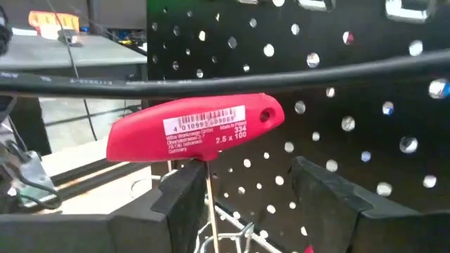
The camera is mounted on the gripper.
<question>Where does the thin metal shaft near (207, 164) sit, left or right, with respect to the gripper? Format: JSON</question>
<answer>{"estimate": "left"}</answer>
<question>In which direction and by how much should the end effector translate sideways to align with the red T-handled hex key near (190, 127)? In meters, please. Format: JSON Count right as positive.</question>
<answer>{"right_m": -0.026}</answer>
